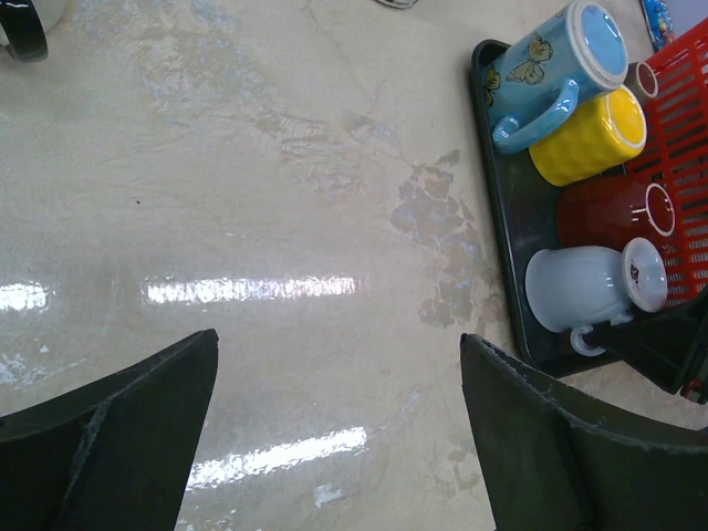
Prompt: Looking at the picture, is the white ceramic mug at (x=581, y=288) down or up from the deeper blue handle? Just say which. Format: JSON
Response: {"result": "down"}

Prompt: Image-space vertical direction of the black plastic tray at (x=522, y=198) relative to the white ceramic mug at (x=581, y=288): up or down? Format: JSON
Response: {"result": "up"}

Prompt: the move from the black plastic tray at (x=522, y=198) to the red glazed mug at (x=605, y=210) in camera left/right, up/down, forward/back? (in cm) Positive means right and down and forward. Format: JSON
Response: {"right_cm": 8.1, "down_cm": 1.4, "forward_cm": -1.3}

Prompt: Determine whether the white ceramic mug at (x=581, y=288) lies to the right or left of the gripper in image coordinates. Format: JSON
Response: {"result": "right"}

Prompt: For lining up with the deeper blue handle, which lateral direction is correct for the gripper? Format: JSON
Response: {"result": "right"}

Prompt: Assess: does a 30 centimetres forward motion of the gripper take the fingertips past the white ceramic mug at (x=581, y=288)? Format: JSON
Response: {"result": true}

